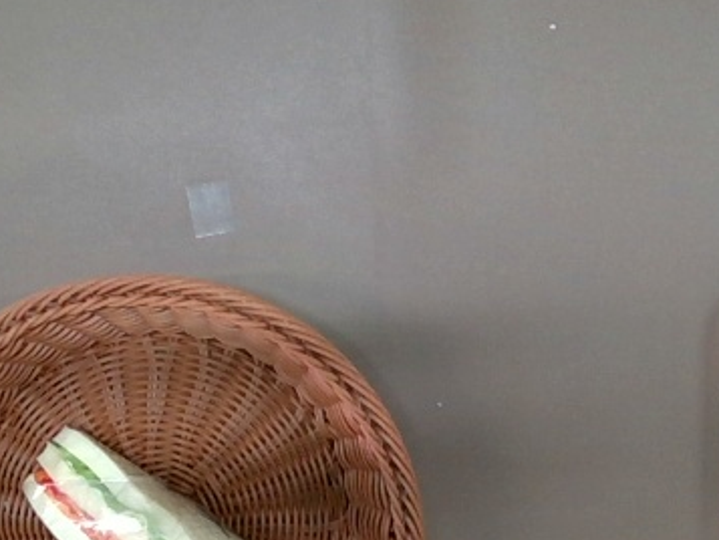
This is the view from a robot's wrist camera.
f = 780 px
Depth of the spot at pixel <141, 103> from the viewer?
44.4 cm
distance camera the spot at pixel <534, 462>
47.7 cm
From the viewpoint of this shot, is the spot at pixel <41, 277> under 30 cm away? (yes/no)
no
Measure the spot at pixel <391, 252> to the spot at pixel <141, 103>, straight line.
16.6 cm
